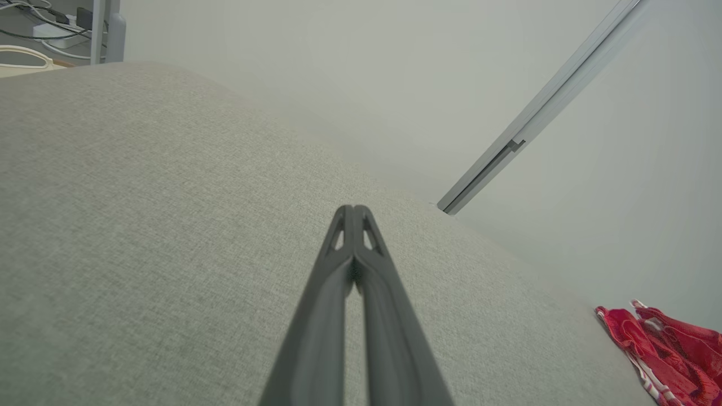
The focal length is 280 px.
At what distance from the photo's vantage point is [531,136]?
2.140 ft

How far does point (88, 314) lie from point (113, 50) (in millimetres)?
904

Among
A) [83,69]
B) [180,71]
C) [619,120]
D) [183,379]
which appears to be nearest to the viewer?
[183,379]

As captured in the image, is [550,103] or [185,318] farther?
[550,103]

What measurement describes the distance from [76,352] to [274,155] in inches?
9.42

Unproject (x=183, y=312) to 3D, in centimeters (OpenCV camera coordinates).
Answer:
(-10.6, 7.0, 16.2)

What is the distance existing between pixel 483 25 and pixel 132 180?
65.4cm

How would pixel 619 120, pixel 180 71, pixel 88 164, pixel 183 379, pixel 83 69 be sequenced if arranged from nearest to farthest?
pixel 183 379 < pixel 88 164 < pixel 83 69 < pixel 180 71 < pixel 619 120

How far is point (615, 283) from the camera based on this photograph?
809 mm

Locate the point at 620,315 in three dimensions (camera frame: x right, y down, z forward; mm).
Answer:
(441, 203, 448)

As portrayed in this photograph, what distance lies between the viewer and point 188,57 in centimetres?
69.2

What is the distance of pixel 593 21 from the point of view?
0.527 m

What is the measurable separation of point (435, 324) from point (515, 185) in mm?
597

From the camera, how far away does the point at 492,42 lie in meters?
0.573

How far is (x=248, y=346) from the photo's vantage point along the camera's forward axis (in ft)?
0.543

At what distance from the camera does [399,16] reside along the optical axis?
1.891 ft

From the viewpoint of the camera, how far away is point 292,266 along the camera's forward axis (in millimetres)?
220

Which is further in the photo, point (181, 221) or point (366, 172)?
point (366, 172)

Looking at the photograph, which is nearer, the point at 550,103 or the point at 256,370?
the point at 256,370

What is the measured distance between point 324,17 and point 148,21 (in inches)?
18.16

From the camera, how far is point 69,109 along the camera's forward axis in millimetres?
231

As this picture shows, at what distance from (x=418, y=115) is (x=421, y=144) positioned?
0.241 ft

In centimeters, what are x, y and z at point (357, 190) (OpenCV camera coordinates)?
(-0.4, -0.7, 36.2)
